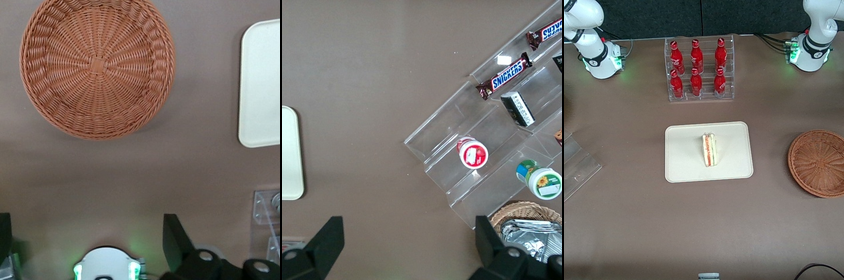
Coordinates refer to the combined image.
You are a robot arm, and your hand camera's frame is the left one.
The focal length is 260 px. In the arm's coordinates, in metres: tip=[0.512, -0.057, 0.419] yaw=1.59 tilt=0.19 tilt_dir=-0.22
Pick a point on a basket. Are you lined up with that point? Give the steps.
Basket: pixel (97, 59)
Spot straight below the gripper: (109, 93)
Offset right in the picture: about -0.025 m
Offset up in the picture: about 0.070 m
Picture right, in the arm's axes = (cos(yaw), sin(yaw)) = (cos(1.59), sin(1.59)) = (-0.019, 1.000)
Picture up, in the arm's axes = (-sin(yaw), cos(yaw)) = (-1.000, -0.019)
Move = offset right * picture right + offset up * picture up = -0.025 * (-0.019, 1.000) + 0.070 * (-1.000, -0.019) = (-0.070, -0.026) m
Goal = tip + move = (0.512, -0.057) + (-0.070, -0.026) = (0.442, -0.083) m
Distance to move = sqrt((-0.070)^2 + (-0.026)^2) = 0.075 m
Lined up (within 0.02 m)? 0.075 >= 0.02, so no
